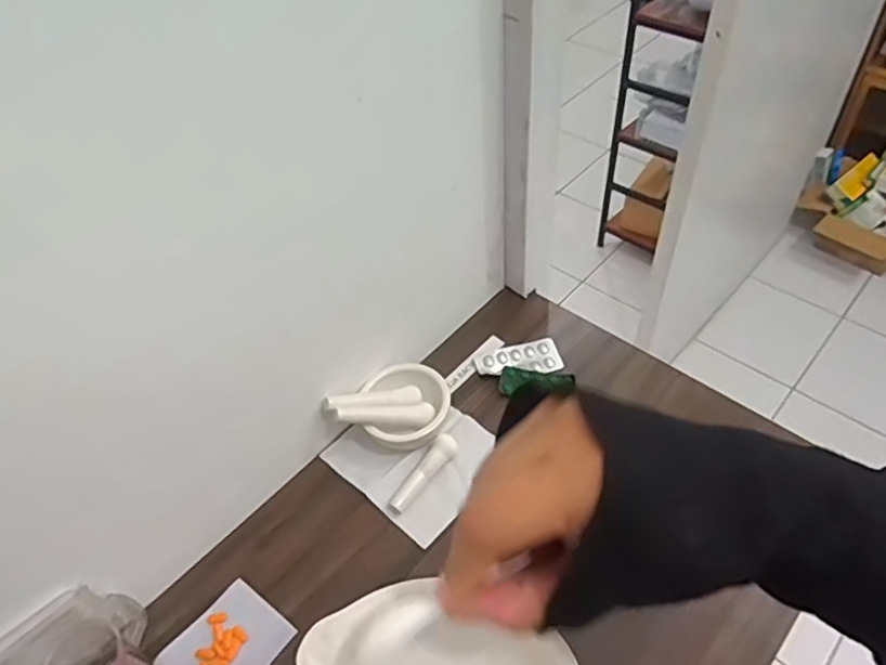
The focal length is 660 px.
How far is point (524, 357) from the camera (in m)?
0.768
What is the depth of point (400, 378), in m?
0.677
